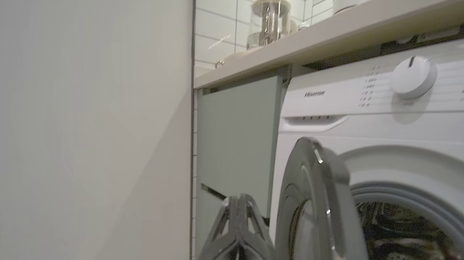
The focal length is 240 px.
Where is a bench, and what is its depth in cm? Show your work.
Position in the image: (366, 26)
Endpoints: (368, 2), (378, 44)
Size in pixels = √((378 − 368)² + (44 − 2)²) = 43 px
Real size ≈ 7.1 cm
Distance = focal length × real size / size in pixels = 240 × 7.1 / 43 = 39.6 cm
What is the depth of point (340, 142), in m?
0.45
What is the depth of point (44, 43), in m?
0.84
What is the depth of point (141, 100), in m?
1.02
